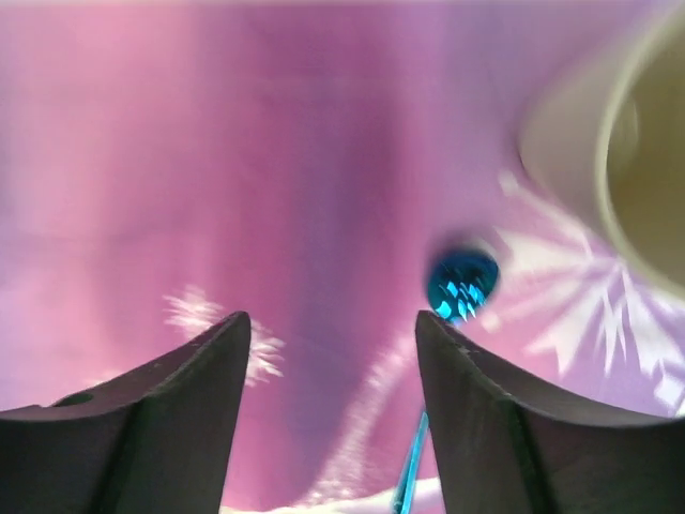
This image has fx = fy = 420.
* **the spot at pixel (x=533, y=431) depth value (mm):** 62
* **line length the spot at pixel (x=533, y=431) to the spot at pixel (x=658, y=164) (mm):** 195
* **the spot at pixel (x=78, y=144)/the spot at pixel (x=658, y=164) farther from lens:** spot at pixel (x=78, y=144)
